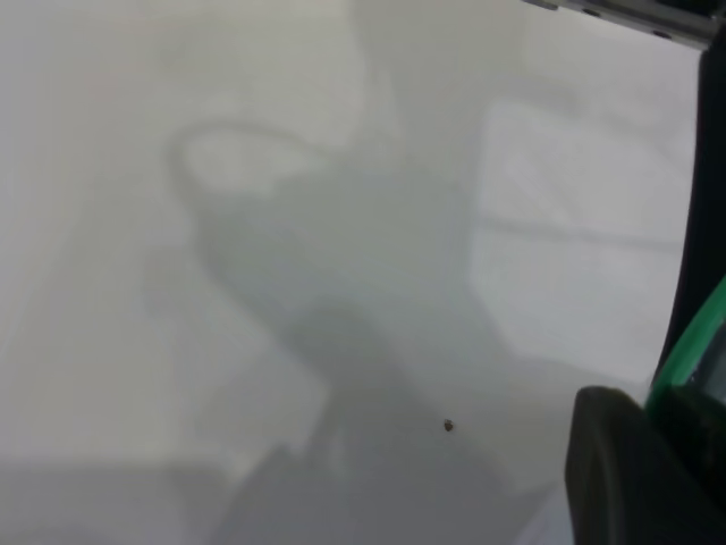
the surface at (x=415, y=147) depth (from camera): 35.1 cm
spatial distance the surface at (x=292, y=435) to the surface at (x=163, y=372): 5.5 cm
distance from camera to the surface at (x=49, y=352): 25.8 cm
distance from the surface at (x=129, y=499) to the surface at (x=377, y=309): 12.5 cm
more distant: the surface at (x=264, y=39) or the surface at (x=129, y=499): the surface at (x=264, y=39)
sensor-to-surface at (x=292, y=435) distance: 27.6 cm
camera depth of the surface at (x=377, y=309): 30.9 cm
